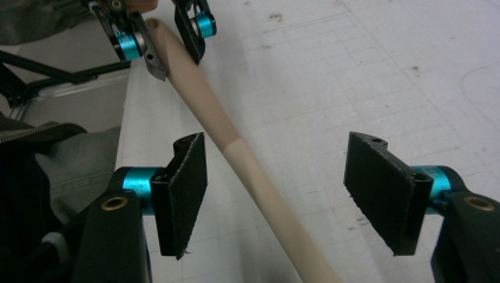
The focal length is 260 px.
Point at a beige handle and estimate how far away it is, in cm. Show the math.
Location: (186, 78)
Edge pixels: (228, 162), (248, 148)
Apparent size = √((248 - 228)² + (162 - 148)²) = 24 px
Real size ≈ 1.4 cm
Distance from the camera = focal length · real size / apparent size = 260 · 1.4 / 24 = 15.2 cm
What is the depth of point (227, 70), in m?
0.250
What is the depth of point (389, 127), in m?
0.184
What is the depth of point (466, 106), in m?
0.185
